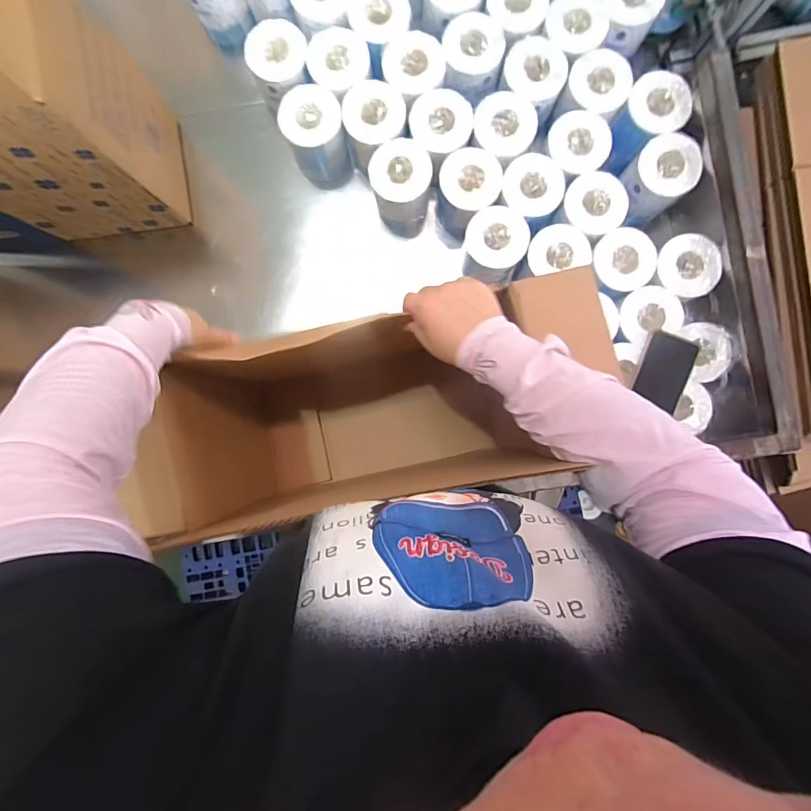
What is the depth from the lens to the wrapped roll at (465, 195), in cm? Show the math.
Edge pixels: (461, 148), (461, 245)
Real size parallel to the image plane ≈ 16.8 cm
Size in pixels = 245 - 148 = 97 px
Focal length ≈ 420 px
Depth = focal length · real size / size in pixels = 420 · 16.8 / 97 = 72.7 cm
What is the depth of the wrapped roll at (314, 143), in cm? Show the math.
Edge pixels: (302, 84), (323, 189)
Real size parallel to the image plane ≈ 18.9 cm
Size in pixels = √((323 - 302)² + (189 - 84)²) = 107 px
Depth = focal length · real size / size in pixels = 420 · 18.9 / 107 = 74.2 cm
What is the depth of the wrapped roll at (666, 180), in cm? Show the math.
Edge pixels: (623, 224), (703, 163)
Real size parallel to the image plane ≈ 17.2 cm
Size in pixels = √((703 - 623)² + (224 - 163)²) = 101 px
Depth = focal length · real size / size in pixels = 420 · 17.2 / 101 = 71.5 cm
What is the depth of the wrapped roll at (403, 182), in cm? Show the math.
Edge pixels: (407, 138), (393, 234)
Real size parallel to the image plane ≈ 17.0 cm
Size in pixels = √((407 - 393)² + (234 - 138)²) = 97 px
Depth = focal length · real size / size in pixels = 420 · 17.0 / 97 = 73.6 cm
